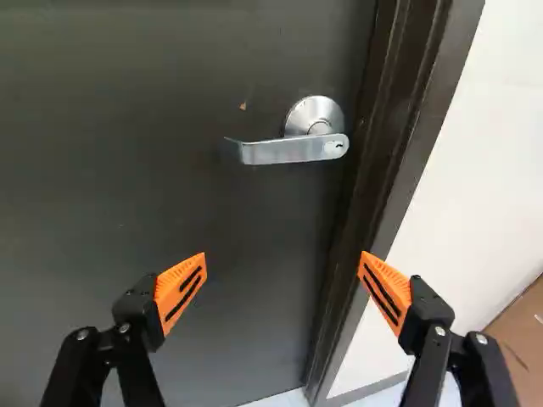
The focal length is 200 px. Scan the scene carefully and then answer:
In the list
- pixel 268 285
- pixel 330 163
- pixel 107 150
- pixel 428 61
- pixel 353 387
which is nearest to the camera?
pixel 428 61

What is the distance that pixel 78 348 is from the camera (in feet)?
0.310

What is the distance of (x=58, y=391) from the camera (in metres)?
0.076

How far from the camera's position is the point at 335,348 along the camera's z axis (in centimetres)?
48.7

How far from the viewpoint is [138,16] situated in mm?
187

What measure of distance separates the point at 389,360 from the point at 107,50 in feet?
3.360

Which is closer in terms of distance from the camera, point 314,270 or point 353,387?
point 314,270

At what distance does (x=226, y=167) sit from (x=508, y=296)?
103.2 cm

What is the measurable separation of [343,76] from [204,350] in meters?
0.642

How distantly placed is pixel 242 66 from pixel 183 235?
24.7cm

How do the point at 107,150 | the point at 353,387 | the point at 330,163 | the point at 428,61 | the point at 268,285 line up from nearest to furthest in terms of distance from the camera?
the point at 428,61 → the point at 107,150 → the point at 330,163 → the point at 268,285 → the point at 353,387

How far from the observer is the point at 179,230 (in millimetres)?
315

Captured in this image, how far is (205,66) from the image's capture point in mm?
218

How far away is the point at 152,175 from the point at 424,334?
1.019 ft

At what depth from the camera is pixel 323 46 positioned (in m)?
0.232

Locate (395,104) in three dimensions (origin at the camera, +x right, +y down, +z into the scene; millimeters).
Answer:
(132, -122, 228)

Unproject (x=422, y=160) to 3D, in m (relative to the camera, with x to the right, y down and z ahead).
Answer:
(0.171, -0.061, 0.239)

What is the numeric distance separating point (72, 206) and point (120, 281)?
148 mm

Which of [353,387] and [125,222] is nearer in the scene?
[125,222]

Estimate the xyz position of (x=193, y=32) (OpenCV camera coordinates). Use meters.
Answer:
(-0.086, -0.182, 0.202)

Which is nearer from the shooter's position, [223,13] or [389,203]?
[223,13]

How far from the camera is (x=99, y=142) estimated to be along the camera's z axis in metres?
0.233

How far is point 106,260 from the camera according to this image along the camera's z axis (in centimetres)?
31.5
